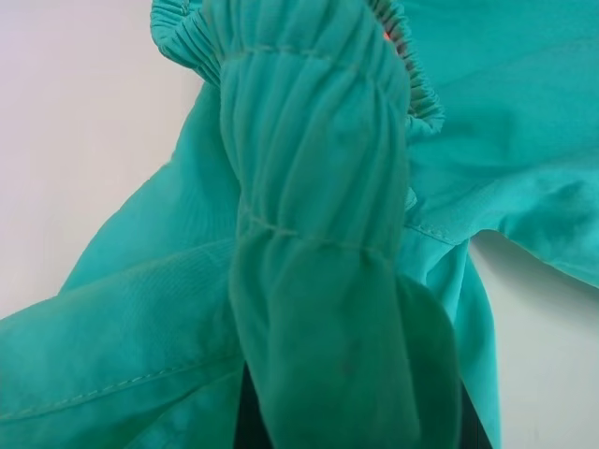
[request] How far back from the lens is the spot at pixel (x=583, y=111)?
[reply] Around 12.9cm
[request] How far is the spot at pixel (x=492, y=175) from me, looking through this camera?
[reply] Around 12.4cm
[request] Judging from the image, how far is the spot at pixel (x=535, y=108) from the spot at pixel (x=21, y=91)?
[reply] Around 26.6cm
[request] Depth-wise, which is further back, the spot at pixel (x=570, y=137) or the spot at pixel (x=50, y=208)?
[reply] The spot at pixel (x=50, y=208)
[request] What's the depth to the spot at pixel (x=32, y=193)?
[reply] Around 17.8cm
